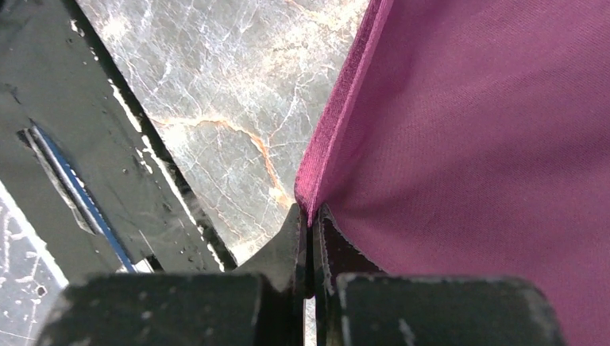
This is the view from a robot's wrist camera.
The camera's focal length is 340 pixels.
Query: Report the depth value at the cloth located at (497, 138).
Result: 0.128 meters
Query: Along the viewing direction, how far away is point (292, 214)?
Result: 0.127 meters
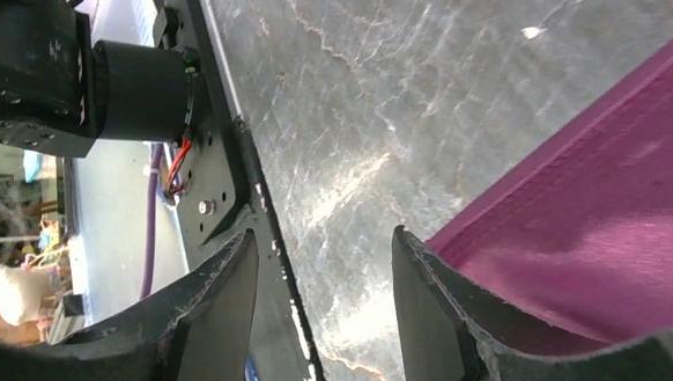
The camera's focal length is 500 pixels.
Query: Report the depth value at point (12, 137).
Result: 0.262 meters
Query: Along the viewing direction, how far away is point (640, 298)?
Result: 0.124 meters
